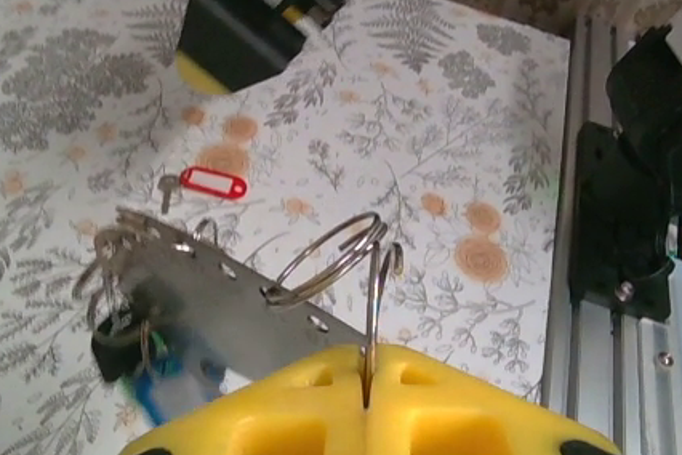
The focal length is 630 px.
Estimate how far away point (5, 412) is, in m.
0.318
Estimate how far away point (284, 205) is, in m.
0.451
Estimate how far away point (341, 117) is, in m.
0.532
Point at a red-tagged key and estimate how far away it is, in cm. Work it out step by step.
Position in the image: (199, 178)
Edge pixels: (182, 175), (245, 191)
Size in pixels = sqrt((245 - 182)**2 + (191 - 175)**2) = 65 px
Actual size ~ 4.7 cm
Distance = focal length * actual size / size in pixels = 630 * 4.7 / 65 = 45.6 cm
